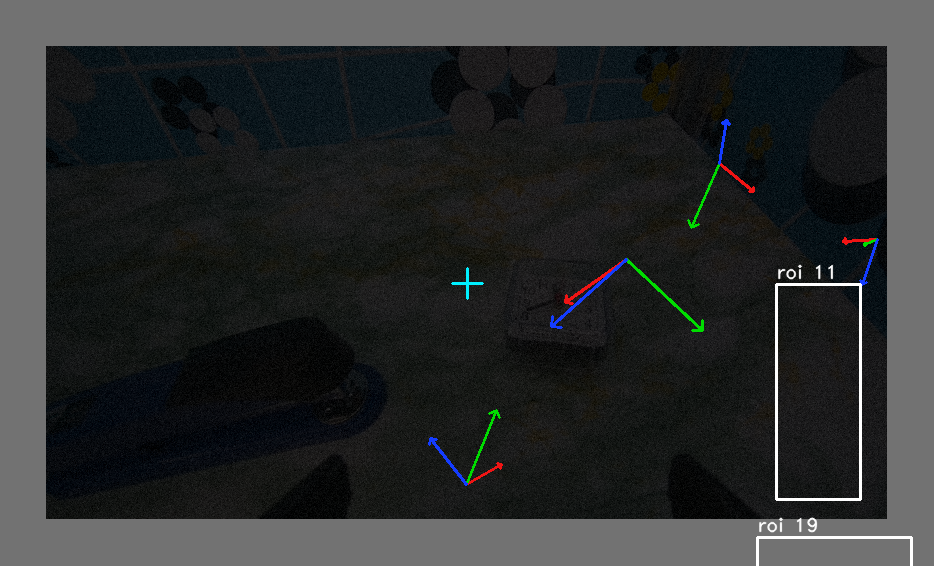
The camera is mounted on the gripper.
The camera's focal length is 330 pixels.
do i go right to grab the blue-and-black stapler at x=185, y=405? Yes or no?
No.
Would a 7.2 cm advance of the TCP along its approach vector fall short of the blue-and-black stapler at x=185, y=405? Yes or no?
No.
